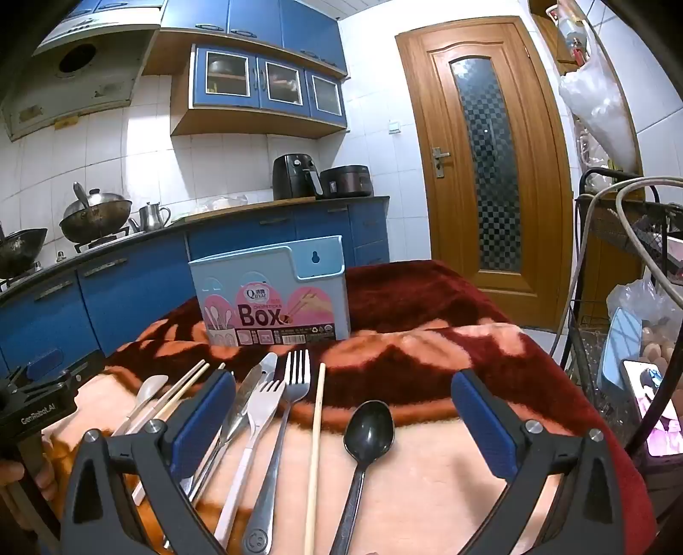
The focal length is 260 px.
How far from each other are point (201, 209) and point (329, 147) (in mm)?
1150

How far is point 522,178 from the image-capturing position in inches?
40.38

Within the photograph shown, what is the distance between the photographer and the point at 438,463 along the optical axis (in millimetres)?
118

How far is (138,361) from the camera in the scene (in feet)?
0.886

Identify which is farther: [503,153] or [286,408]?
[503,153]

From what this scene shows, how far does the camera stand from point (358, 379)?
209 mm

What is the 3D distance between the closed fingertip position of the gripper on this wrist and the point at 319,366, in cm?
11.1

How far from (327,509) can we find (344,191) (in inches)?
59.83

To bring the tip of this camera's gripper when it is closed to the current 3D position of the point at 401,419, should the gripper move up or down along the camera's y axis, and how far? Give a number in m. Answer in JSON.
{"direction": "down", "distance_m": 0.045}

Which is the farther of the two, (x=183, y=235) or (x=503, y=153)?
(x=503, y=153)

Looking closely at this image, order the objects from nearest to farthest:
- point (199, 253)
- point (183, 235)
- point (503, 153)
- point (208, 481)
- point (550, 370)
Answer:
point (208, 481) → point (550, 370) → point (183, 235) → point (199, 253) → point (503, 153)

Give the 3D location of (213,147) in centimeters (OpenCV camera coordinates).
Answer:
(-70.3, -81.2, 113.9)

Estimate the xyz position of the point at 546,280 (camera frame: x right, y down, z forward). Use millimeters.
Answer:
(1112, -86, 1107)

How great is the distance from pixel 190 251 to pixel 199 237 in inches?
2.15

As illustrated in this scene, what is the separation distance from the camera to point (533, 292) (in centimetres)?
117.8

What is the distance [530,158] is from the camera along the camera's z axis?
0.952 metres

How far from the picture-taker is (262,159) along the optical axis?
139.6 cm

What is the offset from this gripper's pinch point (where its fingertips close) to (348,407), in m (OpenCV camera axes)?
(0.003, 0.044, 0.049)

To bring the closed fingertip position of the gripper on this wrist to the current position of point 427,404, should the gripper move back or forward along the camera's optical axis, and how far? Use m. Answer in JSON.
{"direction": "forward", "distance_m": 0.037}

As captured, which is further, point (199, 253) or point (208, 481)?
point (199, 253)

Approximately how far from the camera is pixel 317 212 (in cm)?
114.3

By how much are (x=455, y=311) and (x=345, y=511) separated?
272 millimetres

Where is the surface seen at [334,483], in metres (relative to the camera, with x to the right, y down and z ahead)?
(-0.005, 0.103, 0.118)

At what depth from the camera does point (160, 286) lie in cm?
65.5

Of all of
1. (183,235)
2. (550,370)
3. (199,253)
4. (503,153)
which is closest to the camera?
(550,370)

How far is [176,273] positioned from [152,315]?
0.152 m

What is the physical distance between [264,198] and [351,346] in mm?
1438
